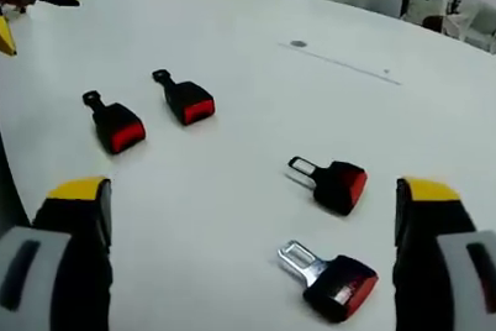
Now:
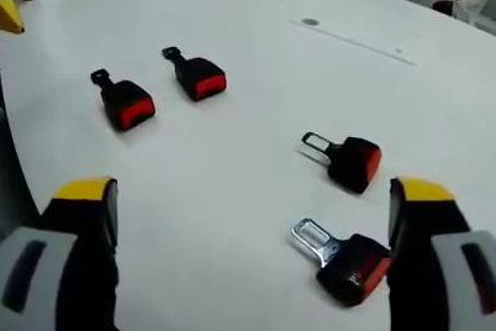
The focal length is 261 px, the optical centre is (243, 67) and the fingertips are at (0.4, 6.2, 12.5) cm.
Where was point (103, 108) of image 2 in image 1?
[94, 129]
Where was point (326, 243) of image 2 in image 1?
[311, 264]
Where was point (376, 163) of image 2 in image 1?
[361, 186]
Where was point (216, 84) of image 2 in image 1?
[205, 109]
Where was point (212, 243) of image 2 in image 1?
[202, 264]
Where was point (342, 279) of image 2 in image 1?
[327, 297]
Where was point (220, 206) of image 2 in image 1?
[209, 229]
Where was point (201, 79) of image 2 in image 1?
[190, 103]
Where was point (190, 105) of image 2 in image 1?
[180, 129]
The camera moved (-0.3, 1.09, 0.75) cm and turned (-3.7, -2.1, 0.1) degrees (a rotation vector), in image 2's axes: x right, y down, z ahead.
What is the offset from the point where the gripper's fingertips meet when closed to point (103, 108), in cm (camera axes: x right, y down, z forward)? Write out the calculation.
In image 1: (94, 129)
Lens distortion: too large to triangulate
Estimated depth ≈ 30.6 cm
Right of the camera ≈ -18.5 cm
Down from the camera ≈ 5.4 cm
From the fingertips = (right, down, depth) - fingertips = (-18.5, 5.4, 30.6) - (0.4, 6.2, 12.5) = (-18.9, -0.8, 18.1) cm
Between the fingers? no
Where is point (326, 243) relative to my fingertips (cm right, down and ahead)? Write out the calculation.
In image 1: (311, 264)
Lens distortion: too large to triangulate
Estimated depth ≈ 16.8 cm
Right of the camera ≈ 6.7 cm
Down from the camera ≈ 14.3 cm
From the fingertips = (right, down, depth) - fingertips = (6.7, 14.3, 16.8) - (0.4, 6.2, 12.5) = (6.3, 8.1, 4.3) cm
Between the fingers? no
